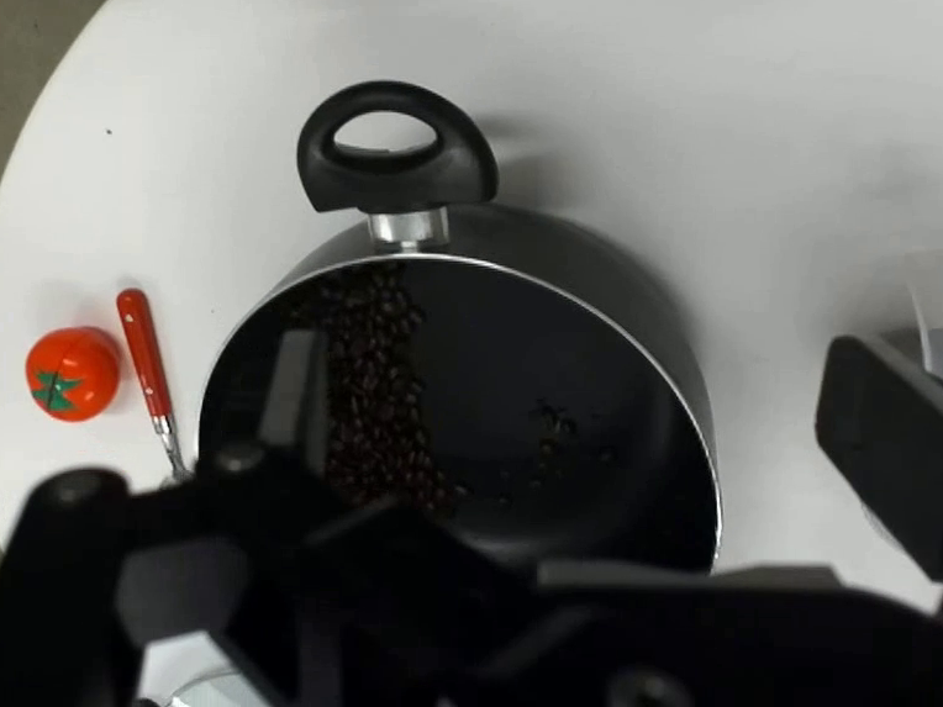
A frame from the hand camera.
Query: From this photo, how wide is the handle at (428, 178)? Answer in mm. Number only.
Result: 54
